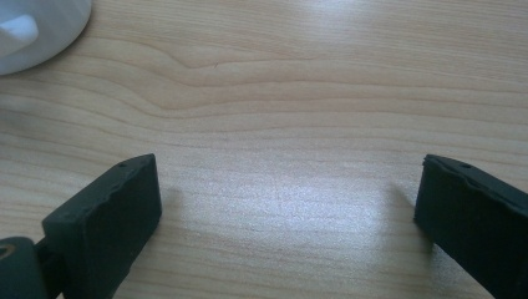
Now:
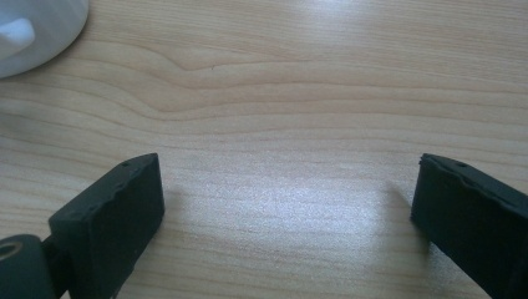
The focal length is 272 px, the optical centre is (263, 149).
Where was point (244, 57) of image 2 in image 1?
[247, 55]
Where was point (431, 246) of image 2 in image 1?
[434, 246]
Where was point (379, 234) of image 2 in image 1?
[382, 234]
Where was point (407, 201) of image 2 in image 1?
[411, 200]
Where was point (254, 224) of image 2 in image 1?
[257, 223]
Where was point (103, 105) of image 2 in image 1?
[106, 102]
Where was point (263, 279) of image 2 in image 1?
[266, 278]
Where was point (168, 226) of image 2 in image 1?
[171, 223]
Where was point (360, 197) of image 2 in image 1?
[363, 196]
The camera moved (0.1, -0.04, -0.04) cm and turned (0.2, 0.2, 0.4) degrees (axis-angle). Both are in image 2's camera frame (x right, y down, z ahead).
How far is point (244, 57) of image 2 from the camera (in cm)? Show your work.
Same point in image 1: (247, 55)
Lens distortion: small
Without the rotation = (247, 55) rotated by (-0.2, -0.2, -0.4) degrees = (245, 56)
Disparity in x = 245 − 244 = 1 px, too small to triangulate
Depth by eye ≈ 13.5 cm
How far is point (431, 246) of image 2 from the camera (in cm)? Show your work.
Same point in image 1: (434, 246)
Lens distortion: small
Without the rotation = (434, 246) rotated by (-0.2, -0.2, -0.4) degrees = (434, 246)
Disparity in x = 434 − 431 = 3 px, too small to triangulate
Depth by eye ≈ 9.7 cm
